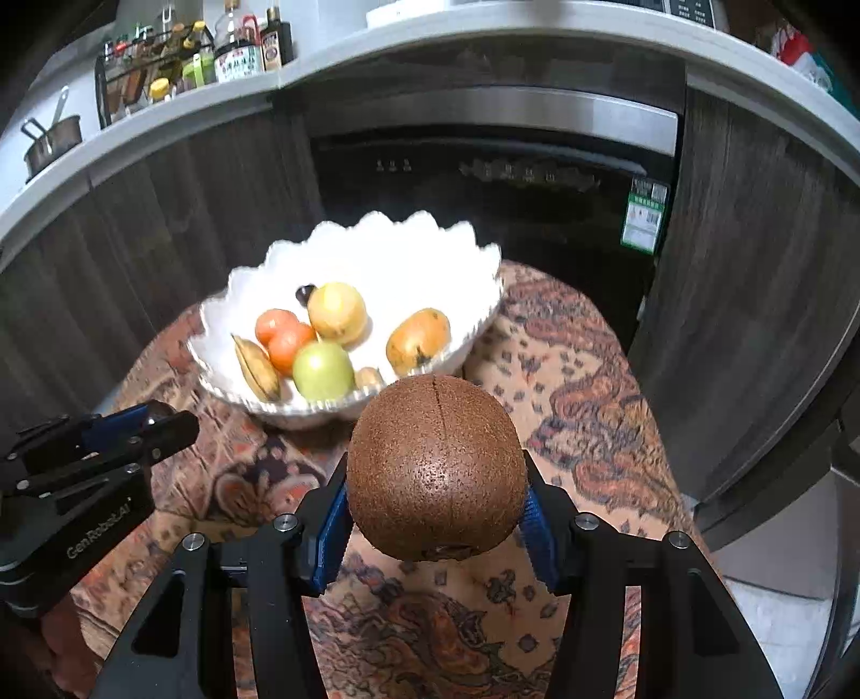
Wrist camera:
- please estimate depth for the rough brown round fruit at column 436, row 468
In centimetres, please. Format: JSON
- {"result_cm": 8.1}
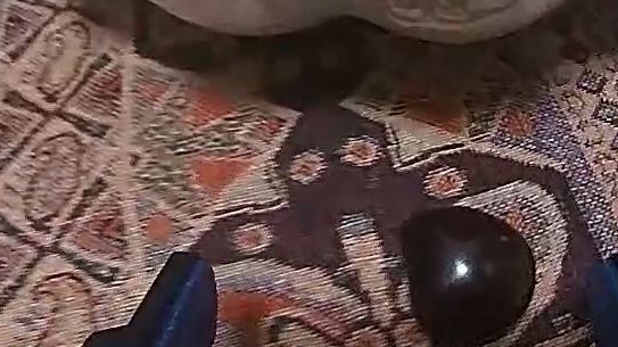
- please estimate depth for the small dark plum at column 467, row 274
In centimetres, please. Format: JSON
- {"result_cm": 13.3}
